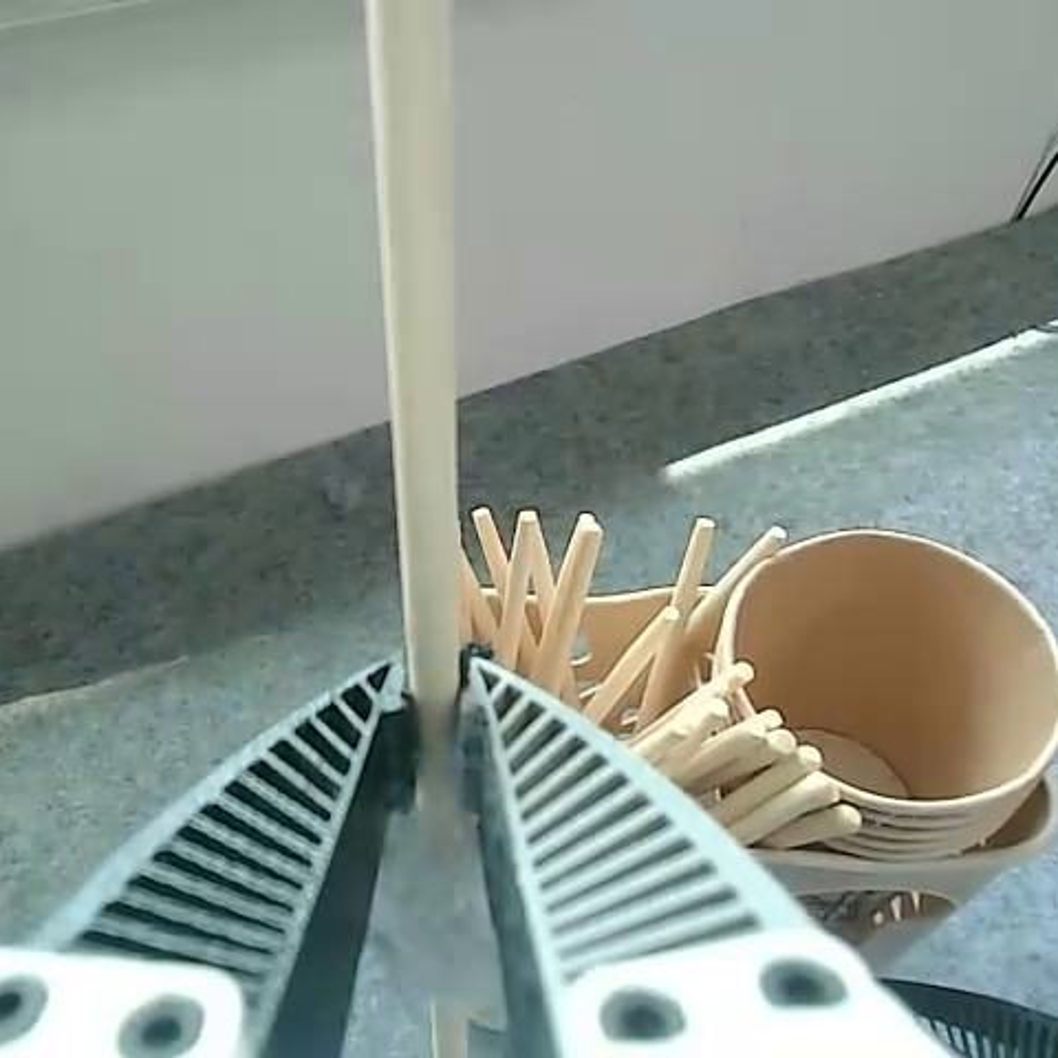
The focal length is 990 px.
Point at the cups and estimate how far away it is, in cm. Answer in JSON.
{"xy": [907, 660], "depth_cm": 25.9}
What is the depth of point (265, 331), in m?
0.47
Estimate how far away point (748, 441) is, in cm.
52.7
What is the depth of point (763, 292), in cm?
60.4
